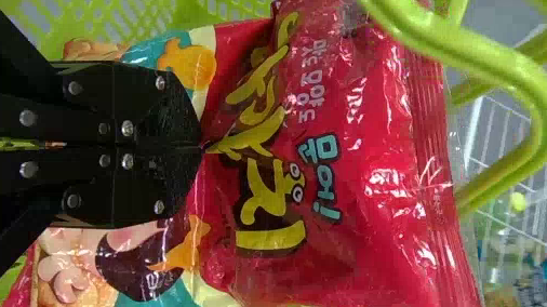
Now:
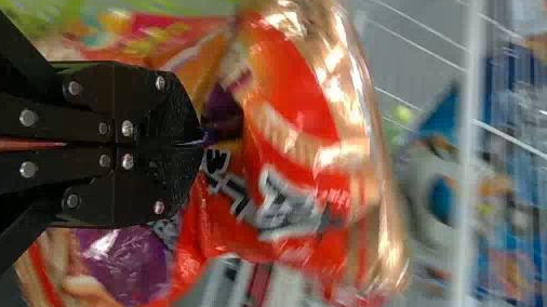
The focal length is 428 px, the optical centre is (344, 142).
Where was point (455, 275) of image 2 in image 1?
out of view
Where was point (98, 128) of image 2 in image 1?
on the gripper
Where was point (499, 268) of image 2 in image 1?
out of view
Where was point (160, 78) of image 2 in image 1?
on the gripper
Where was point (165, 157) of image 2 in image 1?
on the gripper
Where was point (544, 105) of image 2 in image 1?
out of view
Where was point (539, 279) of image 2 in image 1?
out of view
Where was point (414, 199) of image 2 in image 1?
out of view
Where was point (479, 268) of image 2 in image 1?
out of view
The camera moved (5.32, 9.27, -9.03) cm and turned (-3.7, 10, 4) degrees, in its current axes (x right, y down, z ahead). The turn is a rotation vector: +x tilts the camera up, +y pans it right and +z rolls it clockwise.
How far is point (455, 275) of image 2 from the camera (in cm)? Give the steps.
Match in image 1: out of view, so can't triangulate
Depth by eye ≈ 24.0 cm
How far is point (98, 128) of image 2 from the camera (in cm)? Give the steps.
Match in image 1: it moves with the camera, so can't triangulate
Depth by eye ≈ 11.5 cm
